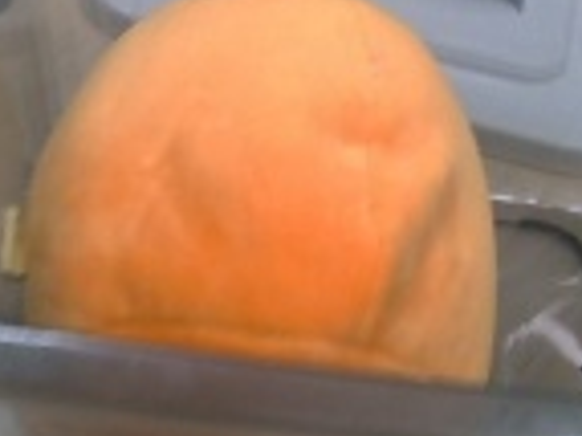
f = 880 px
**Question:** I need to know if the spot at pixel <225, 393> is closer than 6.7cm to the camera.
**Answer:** No.

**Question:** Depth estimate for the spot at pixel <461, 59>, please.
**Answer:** About 35.6cm.

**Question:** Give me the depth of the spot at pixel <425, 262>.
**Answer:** About 20.0cm.

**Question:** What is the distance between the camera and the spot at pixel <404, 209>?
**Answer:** About 19.6cm.

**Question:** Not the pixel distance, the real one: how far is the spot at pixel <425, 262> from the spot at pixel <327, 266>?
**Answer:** About 2.5cm.

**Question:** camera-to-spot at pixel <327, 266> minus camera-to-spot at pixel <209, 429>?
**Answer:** About 4.5cm.

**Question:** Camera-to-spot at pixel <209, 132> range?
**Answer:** About 19.4cm.

